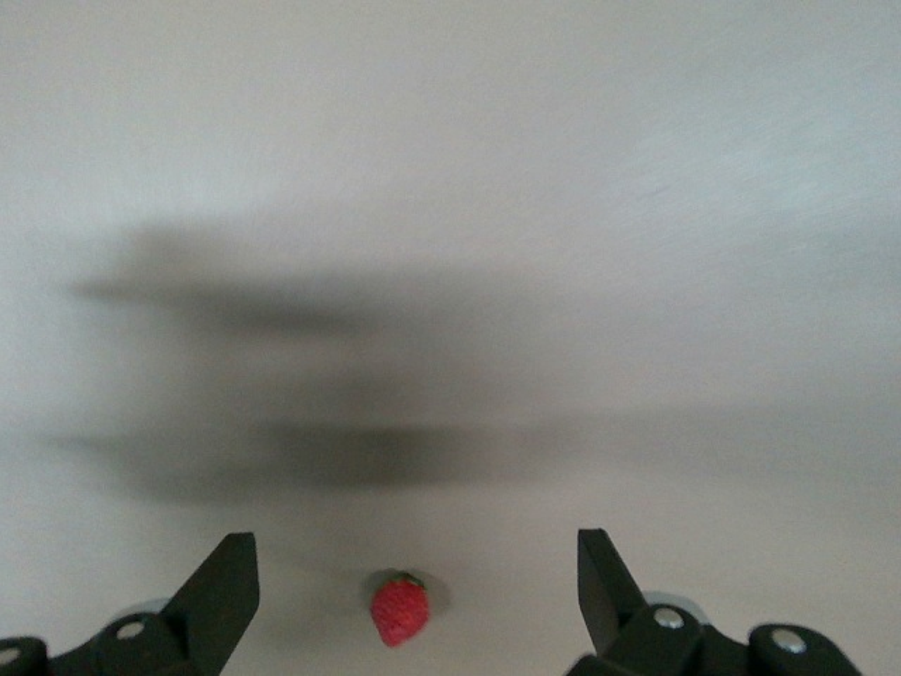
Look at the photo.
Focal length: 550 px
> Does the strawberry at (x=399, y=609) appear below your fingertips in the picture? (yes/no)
Yes.
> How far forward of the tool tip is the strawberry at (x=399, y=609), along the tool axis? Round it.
Roughly 12 cm.
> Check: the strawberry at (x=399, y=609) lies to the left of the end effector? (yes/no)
yes
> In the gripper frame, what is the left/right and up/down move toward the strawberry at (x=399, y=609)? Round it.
2 cm left, 10 cm down.
